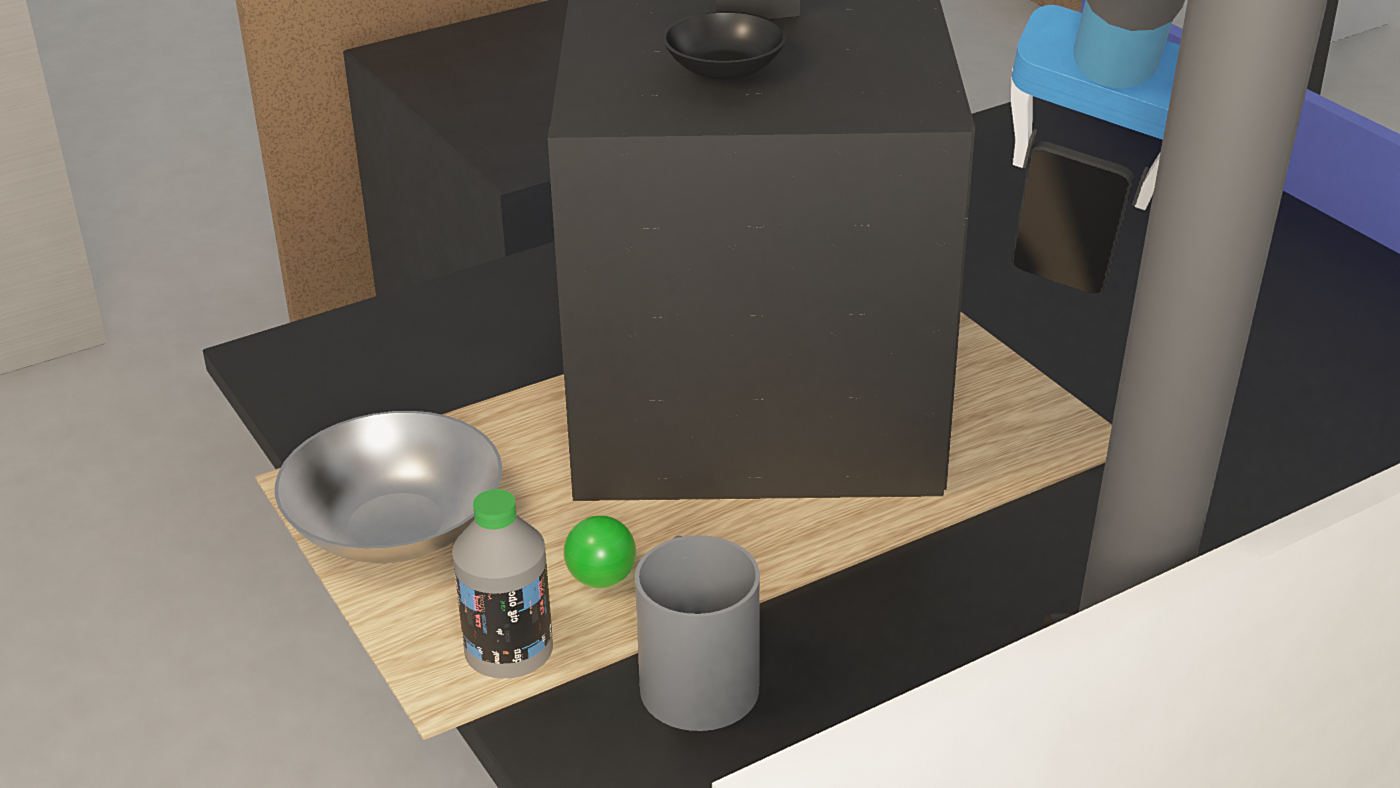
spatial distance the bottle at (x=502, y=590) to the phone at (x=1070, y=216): 0.5 meters
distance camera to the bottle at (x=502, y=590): 1.3 meters
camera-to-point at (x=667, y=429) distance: 1.5 meters
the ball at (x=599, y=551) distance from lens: 1.4 meters
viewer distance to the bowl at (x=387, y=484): 1.5 meters
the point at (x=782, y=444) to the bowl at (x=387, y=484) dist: 0.3 meters
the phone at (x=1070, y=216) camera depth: 1.4 meters
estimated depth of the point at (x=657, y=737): 1.3 meters
